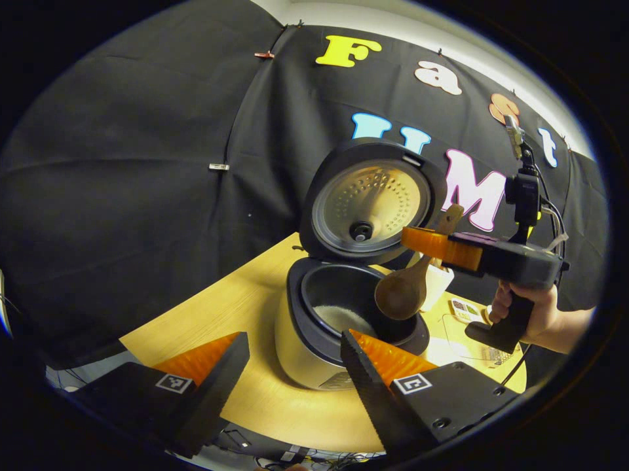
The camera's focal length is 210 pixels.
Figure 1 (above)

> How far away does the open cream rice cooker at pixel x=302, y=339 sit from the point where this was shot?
roughly 209 millimeters
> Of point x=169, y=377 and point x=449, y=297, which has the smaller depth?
point x=169, y=377
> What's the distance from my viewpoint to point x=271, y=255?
roughly 652 millimeters
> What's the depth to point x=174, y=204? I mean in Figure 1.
roughly 645 millimeters
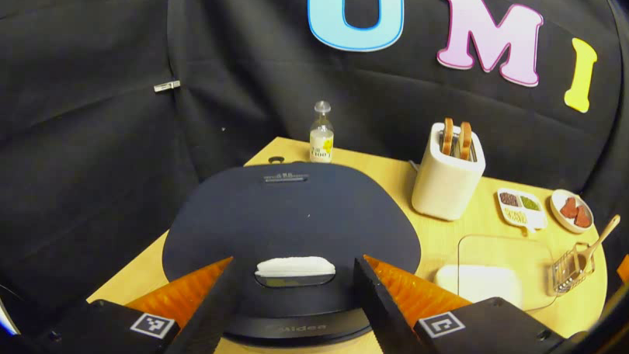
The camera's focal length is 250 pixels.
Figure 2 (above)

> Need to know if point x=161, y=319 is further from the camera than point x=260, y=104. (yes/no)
no
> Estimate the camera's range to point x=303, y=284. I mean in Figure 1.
roughly 290 millimeters
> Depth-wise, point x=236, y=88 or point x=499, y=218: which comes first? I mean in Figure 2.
point x=499, y=218
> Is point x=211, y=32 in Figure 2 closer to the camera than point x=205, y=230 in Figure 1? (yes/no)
yes
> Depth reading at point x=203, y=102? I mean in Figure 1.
roughly 539 millimeters
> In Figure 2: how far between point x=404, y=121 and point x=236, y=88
roughly 564 millimeters
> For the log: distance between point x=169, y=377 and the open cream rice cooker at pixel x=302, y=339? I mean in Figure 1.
roughly 173 millimeters
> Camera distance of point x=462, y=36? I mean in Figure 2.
roughly 483 millimeters
